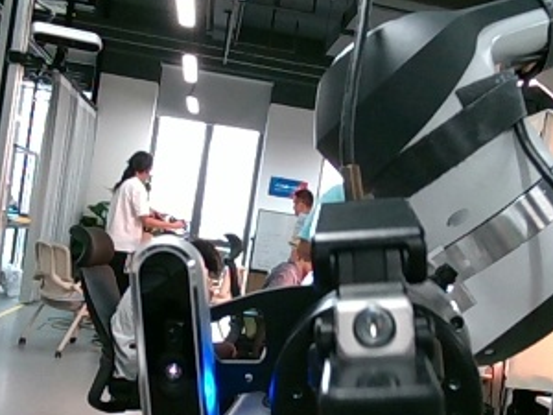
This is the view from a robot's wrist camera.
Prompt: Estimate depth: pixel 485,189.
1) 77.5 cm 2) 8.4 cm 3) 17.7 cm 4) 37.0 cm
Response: 4

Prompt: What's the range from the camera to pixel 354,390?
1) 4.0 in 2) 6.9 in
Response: 2

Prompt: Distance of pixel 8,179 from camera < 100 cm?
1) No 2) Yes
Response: 1

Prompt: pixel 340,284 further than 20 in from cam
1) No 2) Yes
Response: 1

